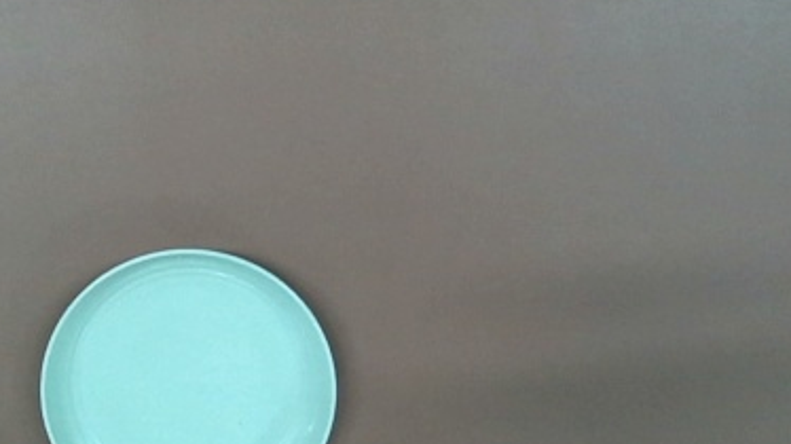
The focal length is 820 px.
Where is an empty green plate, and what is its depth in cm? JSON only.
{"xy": [191, 387], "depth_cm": 57.1}
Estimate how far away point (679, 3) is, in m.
0.541
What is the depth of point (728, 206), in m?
0.562
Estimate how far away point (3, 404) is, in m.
0.577
